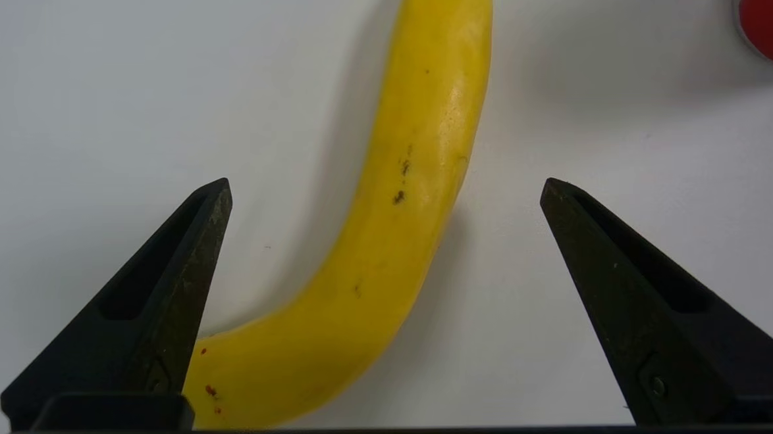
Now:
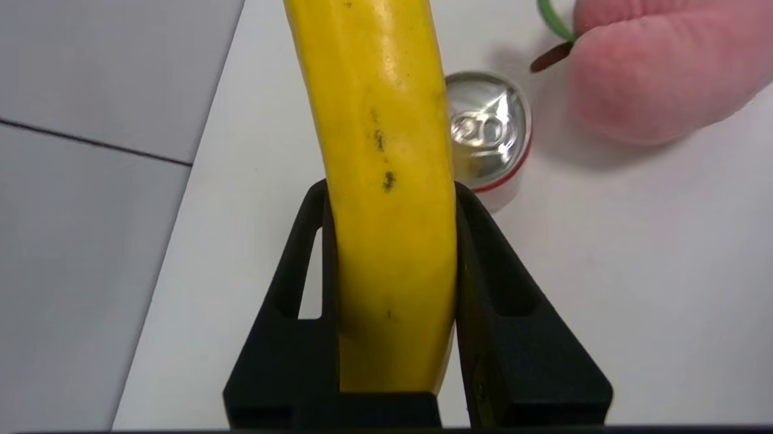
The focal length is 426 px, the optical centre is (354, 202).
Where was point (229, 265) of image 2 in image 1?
[142, 75]
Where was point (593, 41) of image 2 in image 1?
out of view
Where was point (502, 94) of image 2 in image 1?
out of view
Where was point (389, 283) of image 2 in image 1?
moved
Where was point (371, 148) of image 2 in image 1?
moved
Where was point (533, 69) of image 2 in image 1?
out of view
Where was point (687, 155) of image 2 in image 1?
out of view
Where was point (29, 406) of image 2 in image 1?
out of view
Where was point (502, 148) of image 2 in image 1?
out of view
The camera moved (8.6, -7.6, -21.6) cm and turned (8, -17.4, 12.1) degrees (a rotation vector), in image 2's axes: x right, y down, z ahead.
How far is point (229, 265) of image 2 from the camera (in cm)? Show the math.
Same point in image 1: (142, 75)
Lens distortion: small
Without the rotation = (142, 75) rotated by (-8, 17.4, -12.1) degrees = (276, 175)
Shift in y = 175 - 265 = -90 px
Pixels from centre = 175 - 202 = -27 px
Depth = (focal length * move down - pixels from centre * move ahead) / shift = (426 * (-7.6) - (-27) * (-21.6)) / (-90) = (-3237.6 - 583.2) / (-90) = -3820.8 / (-90) = 42.5 cm
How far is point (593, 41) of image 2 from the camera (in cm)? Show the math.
Same point in image 1: out of view, so can't triangulate
Depth by eye ≈ 24.0 cm
